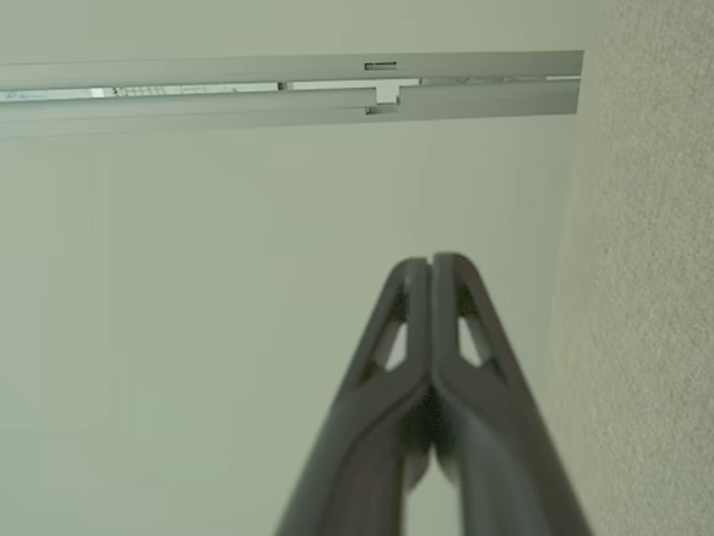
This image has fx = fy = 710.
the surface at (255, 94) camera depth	74.1 centimetres
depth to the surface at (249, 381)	94.8 centimetres
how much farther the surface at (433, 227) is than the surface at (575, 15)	12.2 centimetres
